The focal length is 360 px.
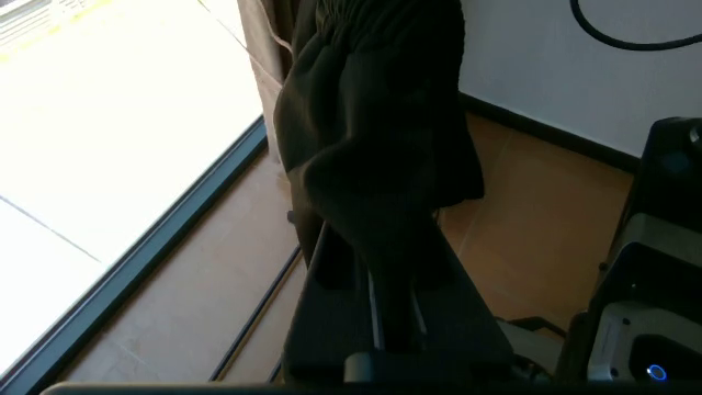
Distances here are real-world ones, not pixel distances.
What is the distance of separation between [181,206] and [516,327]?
114.8 cm

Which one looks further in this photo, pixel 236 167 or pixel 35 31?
pixel 236 167

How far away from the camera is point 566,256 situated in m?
1.240

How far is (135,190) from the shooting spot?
1224 millimetres

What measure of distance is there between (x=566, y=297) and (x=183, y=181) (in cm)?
140.5

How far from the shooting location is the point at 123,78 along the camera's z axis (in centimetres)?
99.9

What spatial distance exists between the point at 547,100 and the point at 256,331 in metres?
1.409

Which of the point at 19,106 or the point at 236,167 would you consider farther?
the point at 236,167

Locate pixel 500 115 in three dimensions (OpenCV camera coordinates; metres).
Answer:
(0.701, -0.377, 1.623)

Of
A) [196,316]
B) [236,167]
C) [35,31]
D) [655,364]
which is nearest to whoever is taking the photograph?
[655,364]

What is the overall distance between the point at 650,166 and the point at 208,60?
124.5 cm

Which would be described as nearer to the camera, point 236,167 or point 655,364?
point 655,364

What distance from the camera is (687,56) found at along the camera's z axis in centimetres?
103.7

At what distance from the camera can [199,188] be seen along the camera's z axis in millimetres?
1364

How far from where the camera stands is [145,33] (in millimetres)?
994

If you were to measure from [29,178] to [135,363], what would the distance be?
0.578m

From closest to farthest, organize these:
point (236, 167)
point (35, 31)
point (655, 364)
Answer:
point (655, 364)
point (35, 31)
point (236, 167)

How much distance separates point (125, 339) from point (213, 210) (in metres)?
0.493

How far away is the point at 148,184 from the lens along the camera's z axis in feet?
4.139

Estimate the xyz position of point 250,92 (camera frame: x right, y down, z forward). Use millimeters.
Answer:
(-404, -444, 1499)

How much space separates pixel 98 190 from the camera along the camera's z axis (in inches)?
43.41

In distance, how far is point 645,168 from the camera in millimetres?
484

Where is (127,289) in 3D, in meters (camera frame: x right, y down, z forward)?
(-0.696, 0.288, 1.128)
